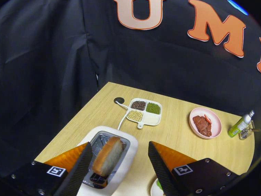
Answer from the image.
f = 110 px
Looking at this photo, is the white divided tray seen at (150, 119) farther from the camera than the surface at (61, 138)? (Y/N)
Y

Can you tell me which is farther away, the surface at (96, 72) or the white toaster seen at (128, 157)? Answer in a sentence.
Comparing the white toaster seen at (128, 157) and the surface at (96, 72), the more distant object is the surface at (96, 72).

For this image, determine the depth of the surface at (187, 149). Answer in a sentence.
Looking through the camera, the surface at (187, 149) is about 36.5 cm away.

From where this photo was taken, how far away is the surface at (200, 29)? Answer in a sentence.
The surface at (200, 29) appears at a camera distance of 38.0 cm.

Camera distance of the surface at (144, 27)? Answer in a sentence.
Measured from the camera, the surface at (144, 27) is 52.2 cm away.

